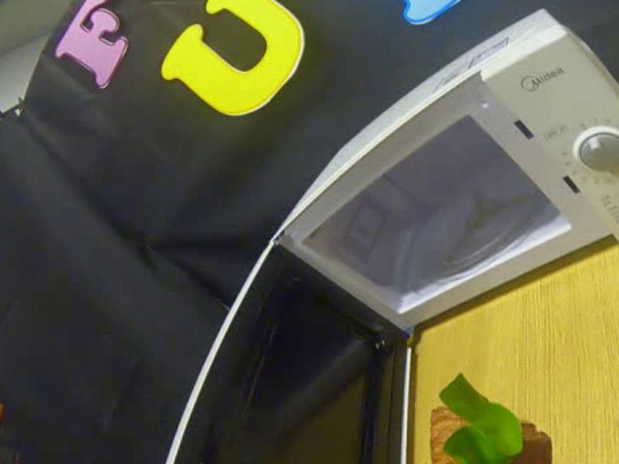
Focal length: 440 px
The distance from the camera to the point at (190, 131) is 90.9 centimetres.
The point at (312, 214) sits 47.1 centimetres from the camera.
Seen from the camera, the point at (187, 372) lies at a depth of 125.9 centimetres.
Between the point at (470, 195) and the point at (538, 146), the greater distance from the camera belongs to the point at (470, 195).
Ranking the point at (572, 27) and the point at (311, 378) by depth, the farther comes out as the point at (572, 27).
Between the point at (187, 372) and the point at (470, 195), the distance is 111.7 centimetres.
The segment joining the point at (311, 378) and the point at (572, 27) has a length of 61.7 centimetres.
